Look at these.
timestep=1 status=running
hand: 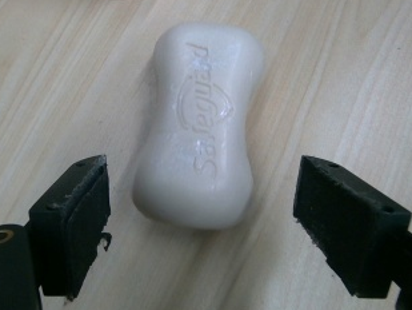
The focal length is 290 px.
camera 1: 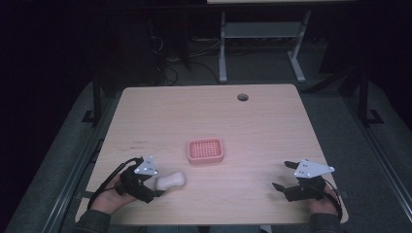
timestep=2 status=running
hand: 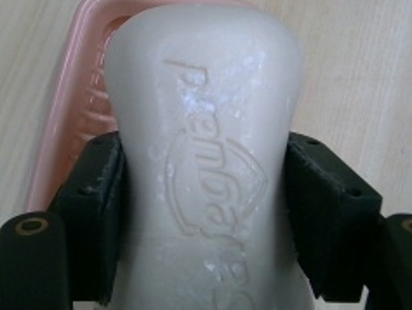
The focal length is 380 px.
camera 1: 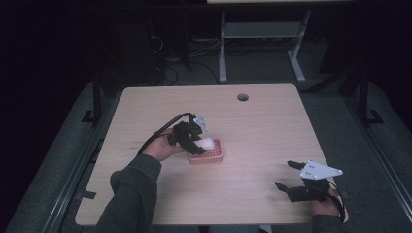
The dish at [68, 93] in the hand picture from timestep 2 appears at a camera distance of 15 cm.
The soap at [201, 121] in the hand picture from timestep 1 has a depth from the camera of 11 cm.
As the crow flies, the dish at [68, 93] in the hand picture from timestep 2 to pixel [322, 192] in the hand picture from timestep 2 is 11 cm.
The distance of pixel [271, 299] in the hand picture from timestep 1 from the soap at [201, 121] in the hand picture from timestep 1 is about 8 cm.
